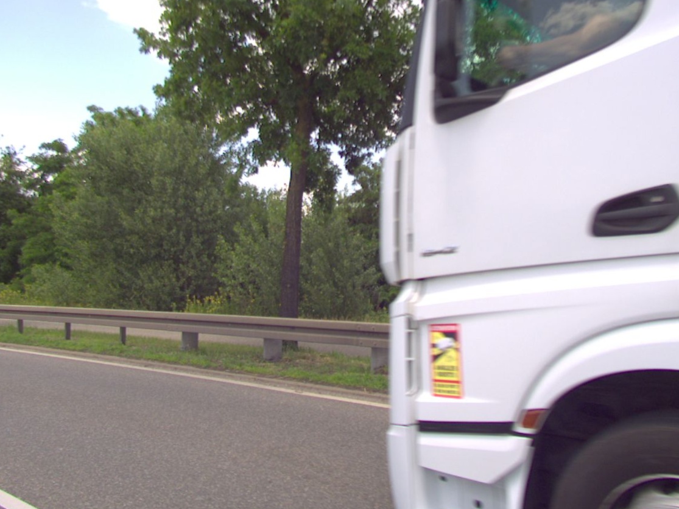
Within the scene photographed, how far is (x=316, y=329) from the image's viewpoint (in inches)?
694

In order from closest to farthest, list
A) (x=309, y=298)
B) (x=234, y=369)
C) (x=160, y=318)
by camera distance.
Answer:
(x=234, y=369) < (x=309, y=298) < (x=160, y=318)

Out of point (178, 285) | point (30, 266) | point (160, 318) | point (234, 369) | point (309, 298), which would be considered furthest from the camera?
point (30, 266)

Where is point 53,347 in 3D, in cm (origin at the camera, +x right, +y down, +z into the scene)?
(-706, 223, 1485)

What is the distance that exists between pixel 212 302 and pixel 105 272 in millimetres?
3739

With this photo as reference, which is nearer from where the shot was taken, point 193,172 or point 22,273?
point 193,172

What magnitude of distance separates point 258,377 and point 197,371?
1.24 metres

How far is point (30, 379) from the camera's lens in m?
10.4

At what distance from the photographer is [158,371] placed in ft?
34.1

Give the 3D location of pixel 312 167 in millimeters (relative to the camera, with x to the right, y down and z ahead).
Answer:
(-432, -1310, 9500)

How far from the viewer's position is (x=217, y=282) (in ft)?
64.5

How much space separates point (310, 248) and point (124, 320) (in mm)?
7176

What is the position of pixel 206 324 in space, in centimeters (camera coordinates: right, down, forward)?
(-405, 209, 1833)

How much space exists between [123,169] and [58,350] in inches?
283

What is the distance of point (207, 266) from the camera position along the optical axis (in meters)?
20.1

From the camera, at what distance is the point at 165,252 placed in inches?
740

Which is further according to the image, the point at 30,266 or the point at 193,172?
the point at 30,266

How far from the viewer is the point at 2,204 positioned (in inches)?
1544

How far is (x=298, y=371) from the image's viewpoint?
376 inches

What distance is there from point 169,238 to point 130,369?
8.82 meters

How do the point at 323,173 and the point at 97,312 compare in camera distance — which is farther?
the point at 97,312

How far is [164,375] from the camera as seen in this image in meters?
9.94

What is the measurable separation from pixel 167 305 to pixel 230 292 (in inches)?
84.0
